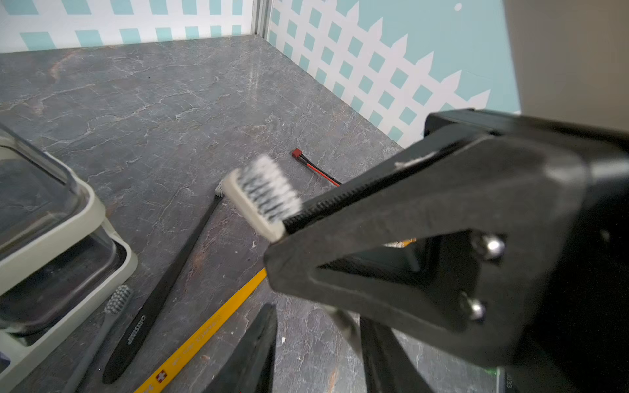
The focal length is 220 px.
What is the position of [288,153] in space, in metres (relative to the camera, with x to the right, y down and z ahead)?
(-0.048, -0.056, 0.356)

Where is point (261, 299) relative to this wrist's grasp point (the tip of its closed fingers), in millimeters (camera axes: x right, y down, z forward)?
(-56, 52, 127)

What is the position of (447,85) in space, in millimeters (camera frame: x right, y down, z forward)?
(257, -193, 433)

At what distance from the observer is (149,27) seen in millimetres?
426

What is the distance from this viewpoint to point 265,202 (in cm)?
6.8

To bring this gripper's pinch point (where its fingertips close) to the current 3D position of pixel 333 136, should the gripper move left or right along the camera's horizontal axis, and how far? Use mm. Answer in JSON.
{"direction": "right", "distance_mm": 31}

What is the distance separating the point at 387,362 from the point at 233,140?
1.081 ft

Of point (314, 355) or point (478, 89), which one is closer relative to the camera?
point (314, 355)

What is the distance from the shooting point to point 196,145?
0.304 metres

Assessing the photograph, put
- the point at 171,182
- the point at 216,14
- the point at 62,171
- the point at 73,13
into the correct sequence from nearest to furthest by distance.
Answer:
the point at 62,171 < the point at 171,182 < the point at 73,13 < the point at 216,14

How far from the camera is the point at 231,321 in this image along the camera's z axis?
203mm

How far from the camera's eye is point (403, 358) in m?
0.065

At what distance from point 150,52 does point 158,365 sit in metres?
0.449

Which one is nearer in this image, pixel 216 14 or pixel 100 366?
pixel 100 366

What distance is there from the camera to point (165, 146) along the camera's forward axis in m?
0.287

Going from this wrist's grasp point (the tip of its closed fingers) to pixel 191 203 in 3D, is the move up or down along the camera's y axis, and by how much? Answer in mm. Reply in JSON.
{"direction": "up", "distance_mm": 36}

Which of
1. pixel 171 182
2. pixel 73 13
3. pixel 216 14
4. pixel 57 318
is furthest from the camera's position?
pixel 216 14

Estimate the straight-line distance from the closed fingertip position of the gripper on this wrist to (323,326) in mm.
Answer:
155

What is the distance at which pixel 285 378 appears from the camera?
192mm

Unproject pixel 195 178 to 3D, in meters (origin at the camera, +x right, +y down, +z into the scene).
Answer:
(-0.152, -0.014, 0.274)

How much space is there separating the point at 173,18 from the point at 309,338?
594 mm

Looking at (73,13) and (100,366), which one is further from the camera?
(73,13)

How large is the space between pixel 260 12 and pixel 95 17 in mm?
345

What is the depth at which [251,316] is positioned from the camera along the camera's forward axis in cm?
21.1

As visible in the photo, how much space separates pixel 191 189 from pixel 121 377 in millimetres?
166

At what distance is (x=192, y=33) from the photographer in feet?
1.622
